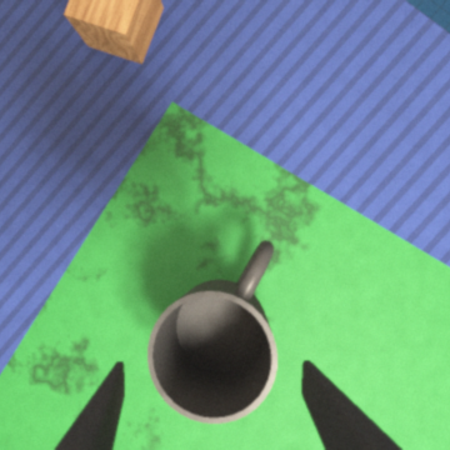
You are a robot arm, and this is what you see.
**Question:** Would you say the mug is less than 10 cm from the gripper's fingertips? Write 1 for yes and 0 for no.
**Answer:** 0

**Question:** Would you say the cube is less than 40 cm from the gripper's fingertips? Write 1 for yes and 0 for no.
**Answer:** 1

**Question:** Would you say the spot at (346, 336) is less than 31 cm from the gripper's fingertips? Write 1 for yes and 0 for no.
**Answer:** 1

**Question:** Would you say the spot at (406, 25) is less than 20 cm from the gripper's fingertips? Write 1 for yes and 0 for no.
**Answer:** 0

